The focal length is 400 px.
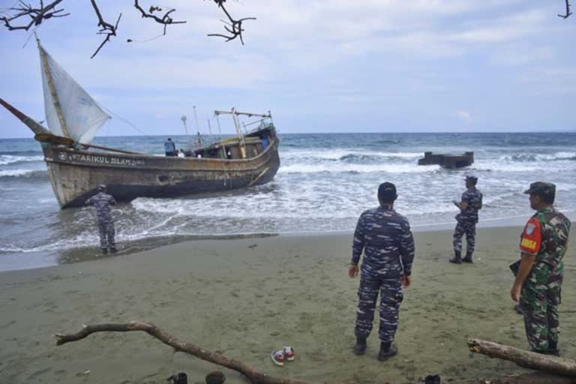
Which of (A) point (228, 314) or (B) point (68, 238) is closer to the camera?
(A) point (228, 314)

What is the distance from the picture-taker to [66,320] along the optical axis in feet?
16.5

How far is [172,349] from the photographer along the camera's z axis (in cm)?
415

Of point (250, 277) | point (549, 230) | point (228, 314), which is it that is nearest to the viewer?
point (549, 230)

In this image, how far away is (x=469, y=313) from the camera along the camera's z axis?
4742 mm

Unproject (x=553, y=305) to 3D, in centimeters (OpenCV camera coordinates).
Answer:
(219, 94, 329)

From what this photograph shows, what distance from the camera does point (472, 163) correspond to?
91.7 ft

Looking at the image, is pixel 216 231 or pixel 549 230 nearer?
pixel 549 230

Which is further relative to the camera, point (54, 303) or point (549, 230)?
point (54, 303)

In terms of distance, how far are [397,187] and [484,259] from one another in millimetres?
11169

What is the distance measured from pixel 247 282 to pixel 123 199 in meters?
10.9

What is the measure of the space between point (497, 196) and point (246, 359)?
13837 millimetres

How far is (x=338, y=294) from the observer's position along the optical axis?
5.57 m

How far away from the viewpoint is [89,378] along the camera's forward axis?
368 cm

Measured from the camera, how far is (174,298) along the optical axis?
18.6 ft

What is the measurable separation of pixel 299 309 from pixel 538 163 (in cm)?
3196

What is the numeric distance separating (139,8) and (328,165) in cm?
3008

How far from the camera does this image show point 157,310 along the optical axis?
208 inches

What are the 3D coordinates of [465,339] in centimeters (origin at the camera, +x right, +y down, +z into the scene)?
(183, 152, 411)

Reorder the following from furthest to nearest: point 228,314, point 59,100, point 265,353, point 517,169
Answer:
1. point 517,169
2. point 59,100
3. point 228,314
4. point 265,353

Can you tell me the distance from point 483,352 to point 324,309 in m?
2.40

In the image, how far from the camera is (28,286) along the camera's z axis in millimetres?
6438

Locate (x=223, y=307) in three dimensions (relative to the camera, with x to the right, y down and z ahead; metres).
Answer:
(-0.84, 1.52, 5.23)
